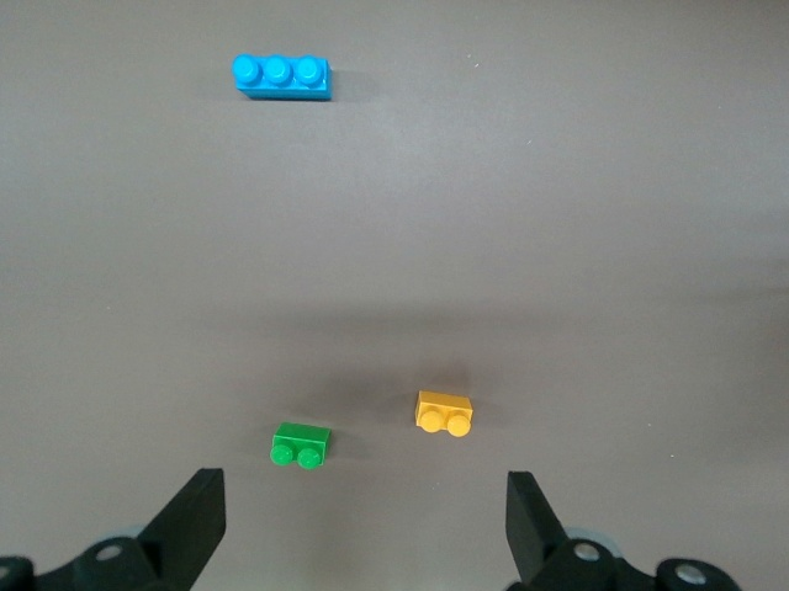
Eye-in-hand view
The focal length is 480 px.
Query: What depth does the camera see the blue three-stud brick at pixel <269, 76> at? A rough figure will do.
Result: ~19 inches
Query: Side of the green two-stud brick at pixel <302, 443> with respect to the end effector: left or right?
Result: left
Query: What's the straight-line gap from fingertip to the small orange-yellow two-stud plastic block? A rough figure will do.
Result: ~16 inches
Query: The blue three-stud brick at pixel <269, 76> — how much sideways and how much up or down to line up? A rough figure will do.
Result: left: 5 inches, then up: 10 inches
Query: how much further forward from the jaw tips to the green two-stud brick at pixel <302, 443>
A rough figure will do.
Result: ~15 inches
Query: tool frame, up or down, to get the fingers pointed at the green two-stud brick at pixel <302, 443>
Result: down
